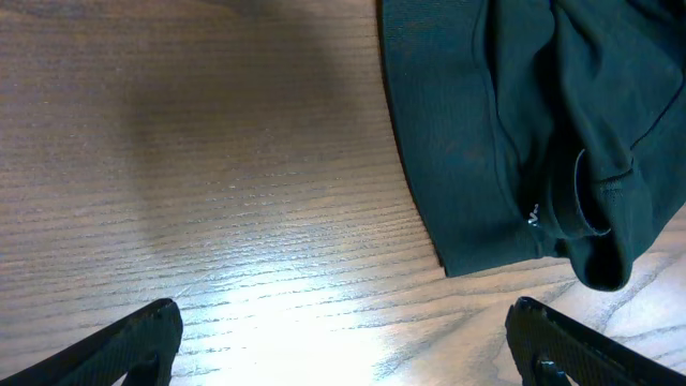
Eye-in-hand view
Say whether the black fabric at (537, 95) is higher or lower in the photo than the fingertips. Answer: higher
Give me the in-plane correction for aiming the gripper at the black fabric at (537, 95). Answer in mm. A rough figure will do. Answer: right 116 mm, then up 33 mm
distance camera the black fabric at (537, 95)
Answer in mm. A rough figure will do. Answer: 209 mm
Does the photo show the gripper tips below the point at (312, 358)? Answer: no
